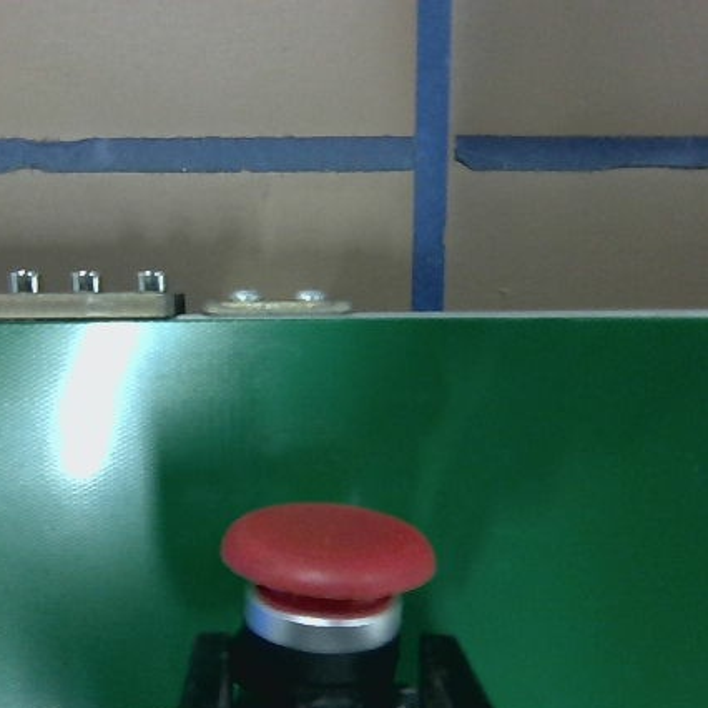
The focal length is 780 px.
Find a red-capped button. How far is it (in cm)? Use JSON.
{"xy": [336, 552], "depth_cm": 14.4}
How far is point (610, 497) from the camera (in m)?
0.179
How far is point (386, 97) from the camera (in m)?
0.228
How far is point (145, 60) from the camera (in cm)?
22.5
